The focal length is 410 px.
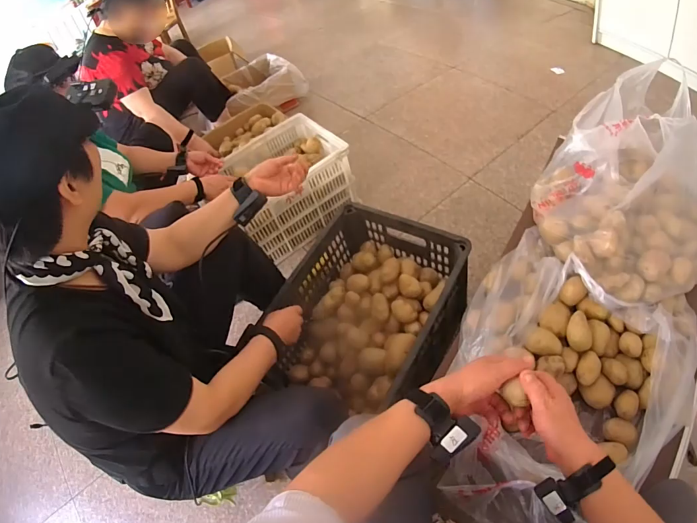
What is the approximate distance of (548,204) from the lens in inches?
34.01

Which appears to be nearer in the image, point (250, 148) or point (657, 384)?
point (657, 384)

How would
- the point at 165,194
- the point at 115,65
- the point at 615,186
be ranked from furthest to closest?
the point at 115,65, the point at 165,194, the point at 615,186

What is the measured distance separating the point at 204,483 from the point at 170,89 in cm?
159.2

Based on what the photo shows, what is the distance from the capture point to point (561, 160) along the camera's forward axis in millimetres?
869

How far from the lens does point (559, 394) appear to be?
46.2 cm

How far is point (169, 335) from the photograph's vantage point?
59.0cm

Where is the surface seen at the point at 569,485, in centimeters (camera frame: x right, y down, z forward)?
(27.0, 27.8, 39.2)

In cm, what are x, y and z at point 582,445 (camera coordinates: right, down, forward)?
(28.6, 22.9, 40.3)

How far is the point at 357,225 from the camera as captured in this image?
1.083 m

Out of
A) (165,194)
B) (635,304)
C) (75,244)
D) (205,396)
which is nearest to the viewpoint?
(75,244)

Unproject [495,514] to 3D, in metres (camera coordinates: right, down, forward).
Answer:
(0.254, 0.447, 0.581)

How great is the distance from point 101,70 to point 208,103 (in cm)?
54.6

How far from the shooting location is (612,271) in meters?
0.678

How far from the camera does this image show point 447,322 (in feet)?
3.245

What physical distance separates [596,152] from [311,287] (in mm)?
783

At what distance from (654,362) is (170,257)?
0.918 metres

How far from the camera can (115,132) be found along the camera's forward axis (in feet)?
4.818

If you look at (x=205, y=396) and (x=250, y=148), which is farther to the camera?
(x=250, y=148)

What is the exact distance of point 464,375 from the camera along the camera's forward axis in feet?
1.634

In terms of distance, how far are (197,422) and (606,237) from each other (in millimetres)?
785

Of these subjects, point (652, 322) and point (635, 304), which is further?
point (635, 304)

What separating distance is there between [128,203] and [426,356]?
0.868 metres
